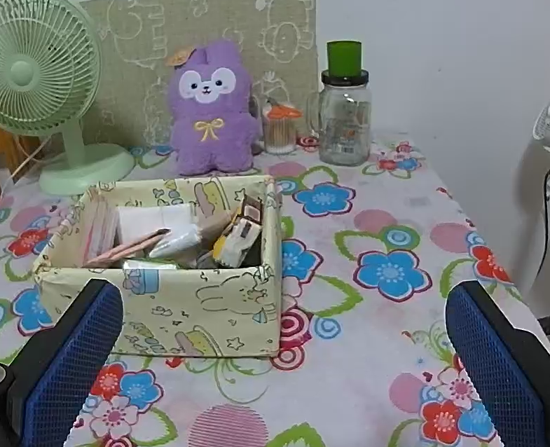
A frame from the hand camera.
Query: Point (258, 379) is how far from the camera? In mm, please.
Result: Around 340 millimeters
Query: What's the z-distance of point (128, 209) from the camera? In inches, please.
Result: Around 17.2 inches
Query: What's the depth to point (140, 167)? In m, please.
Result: Around 0.711 meters
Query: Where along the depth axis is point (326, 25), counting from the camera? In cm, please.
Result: Around 68.4 centimeters
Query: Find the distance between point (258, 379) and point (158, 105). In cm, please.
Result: Around 57.3 centimeters
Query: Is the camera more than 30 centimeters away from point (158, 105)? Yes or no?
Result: Yes
